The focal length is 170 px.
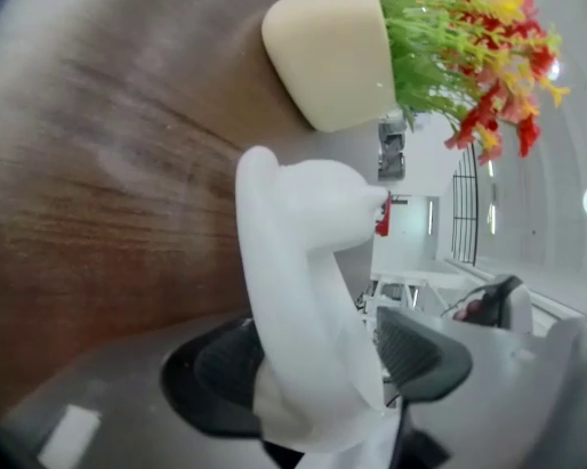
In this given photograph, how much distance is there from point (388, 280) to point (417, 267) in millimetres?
3532

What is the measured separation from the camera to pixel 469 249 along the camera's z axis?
3915 millimetres

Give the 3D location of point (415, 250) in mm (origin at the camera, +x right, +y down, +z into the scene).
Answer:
(4206, 603, 5099)

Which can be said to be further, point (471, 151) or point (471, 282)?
point (471, 151)

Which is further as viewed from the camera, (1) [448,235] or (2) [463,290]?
(1) [448,235]

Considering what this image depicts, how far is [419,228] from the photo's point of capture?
4969 mm

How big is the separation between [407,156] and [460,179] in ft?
9.279

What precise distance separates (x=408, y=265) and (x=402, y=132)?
459.9 cm

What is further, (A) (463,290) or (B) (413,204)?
(B) (413,204)

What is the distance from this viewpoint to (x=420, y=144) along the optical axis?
3.055 m

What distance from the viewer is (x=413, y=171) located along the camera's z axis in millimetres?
3248

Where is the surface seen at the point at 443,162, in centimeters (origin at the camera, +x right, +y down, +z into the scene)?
(343.0, -166.7, 289.1)

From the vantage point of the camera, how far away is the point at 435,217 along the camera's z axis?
15.137 feet

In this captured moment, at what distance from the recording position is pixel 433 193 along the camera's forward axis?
315.9 cm

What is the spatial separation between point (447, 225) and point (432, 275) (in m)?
3.060

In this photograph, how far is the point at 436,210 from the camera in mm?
4501

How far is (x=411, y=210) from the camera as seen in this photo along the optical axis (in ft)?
16.518

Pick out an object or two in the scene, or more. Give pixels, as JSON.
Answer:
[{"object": "dish", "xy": [304, 317]}]
